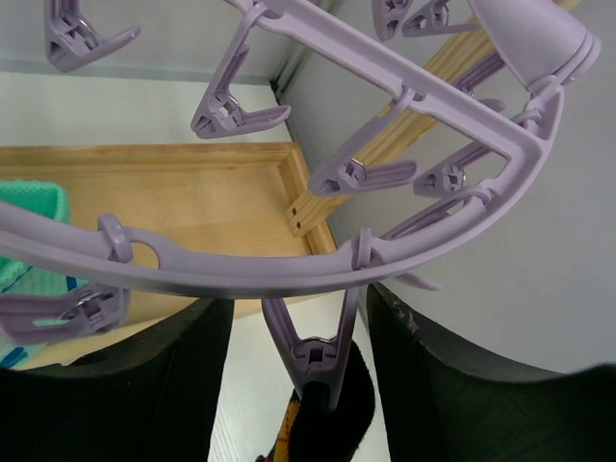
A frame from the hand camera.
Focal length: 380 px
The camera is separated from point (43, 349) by 345mm.
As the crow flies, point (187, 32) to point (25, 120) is 256mm.
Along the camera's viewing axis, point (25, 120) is 471mm out.
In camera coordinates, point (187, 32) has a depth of 566mm.
